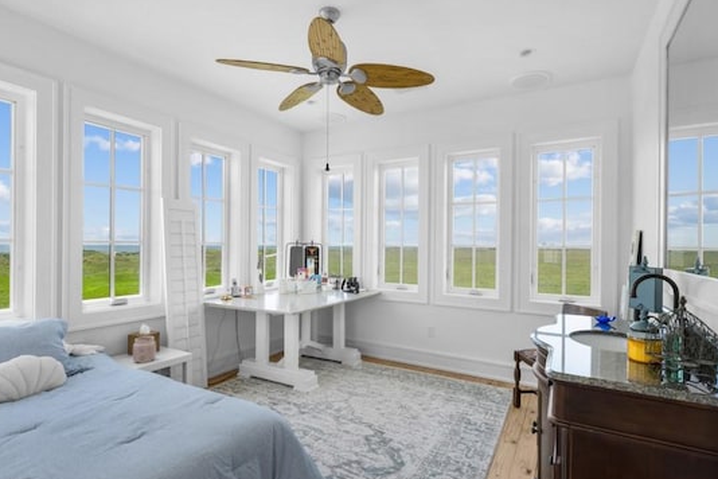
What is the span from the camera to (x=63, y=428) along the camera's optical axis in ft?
5.03

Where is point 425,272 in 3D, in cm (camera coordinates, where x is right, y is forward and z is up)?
(73, 421, -36)

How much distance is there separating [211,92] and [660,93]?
360cm

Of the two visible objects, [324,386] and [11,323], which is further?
[324,386]

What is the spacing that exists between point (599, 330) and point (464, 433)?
131 centimetres

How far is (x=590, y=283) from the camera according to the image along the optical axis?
3.52 metres

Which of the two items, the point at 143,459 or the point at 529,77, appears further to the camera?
the point at 529,77

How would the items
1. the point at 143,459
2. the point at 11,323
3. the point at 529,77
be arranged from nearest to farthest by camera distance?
the point at 143,459
the point at 11,323
the point at 529,77

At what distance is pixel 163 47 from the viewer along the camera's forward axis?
9.89 feet

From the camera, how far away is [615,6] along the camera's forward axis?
7.89 ft

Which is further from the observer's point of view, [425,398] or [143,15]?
[425,398]

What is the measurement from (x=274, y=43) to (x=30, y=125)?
177cm

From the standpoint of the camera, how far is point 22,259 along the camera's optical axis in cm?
266

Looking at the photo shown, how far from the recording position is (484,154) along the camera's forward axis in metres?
4.01

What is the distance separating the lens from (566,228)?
3613 millimetres

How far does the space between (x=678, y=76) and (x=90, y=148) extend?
3850mm

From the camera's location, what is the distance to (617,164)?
10.9 ft

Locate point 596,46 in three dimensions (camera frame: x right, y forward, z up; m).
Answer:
(1.77, 2.90, 1.43)

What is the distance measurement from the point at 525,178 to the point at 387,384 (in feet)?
7.72

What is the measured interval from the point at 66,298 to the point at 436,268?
127 inches

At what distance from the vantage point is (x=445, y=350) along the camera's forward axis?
4077mm

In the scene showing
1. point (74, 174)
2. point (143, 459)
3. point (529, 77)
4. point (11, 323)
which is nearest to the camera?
point (143, 459)

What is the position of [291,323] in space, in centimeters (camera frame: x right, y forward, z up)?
(-60, 347, -76)
